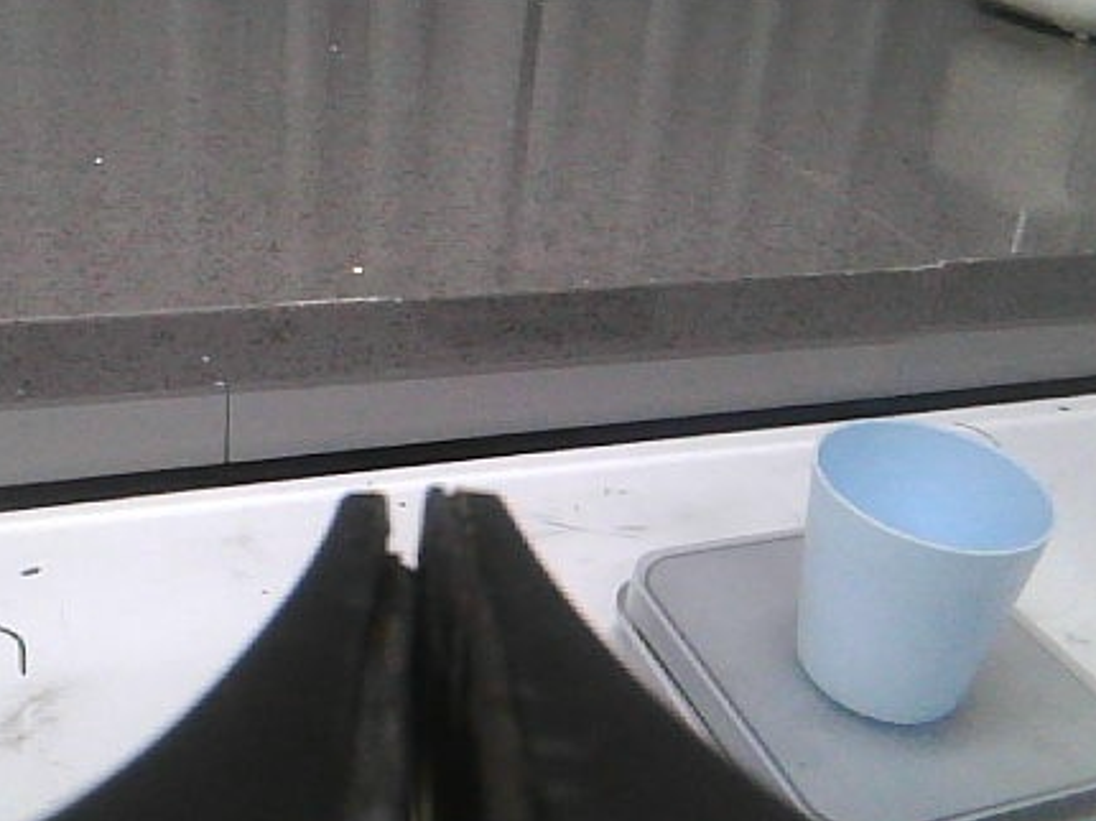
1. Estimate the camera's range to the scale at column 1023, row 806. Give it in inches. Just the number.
15.8
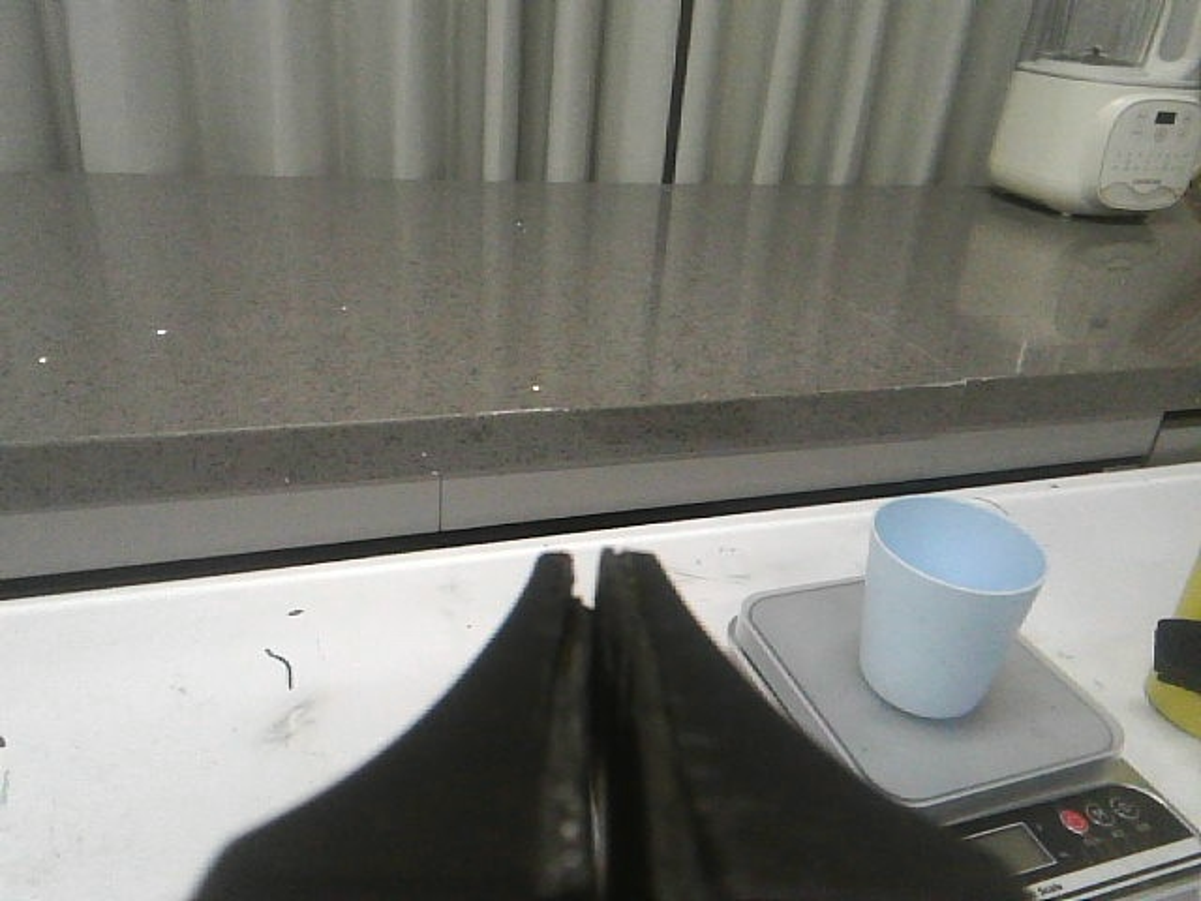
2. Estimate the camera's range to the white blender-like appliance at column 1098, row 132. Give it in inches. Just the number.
44.4
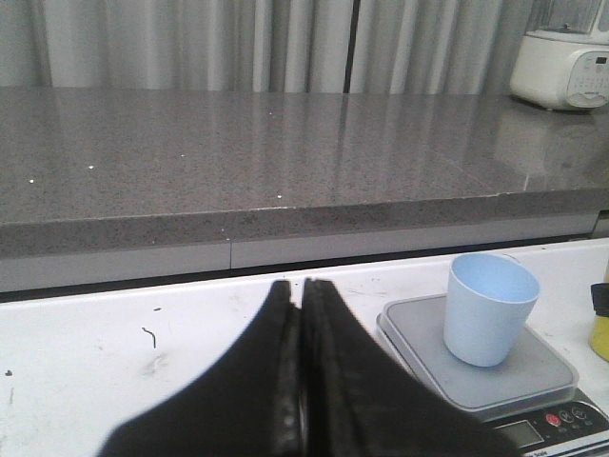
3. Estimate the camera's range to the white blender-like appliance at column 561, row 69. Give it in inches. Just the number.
44.4
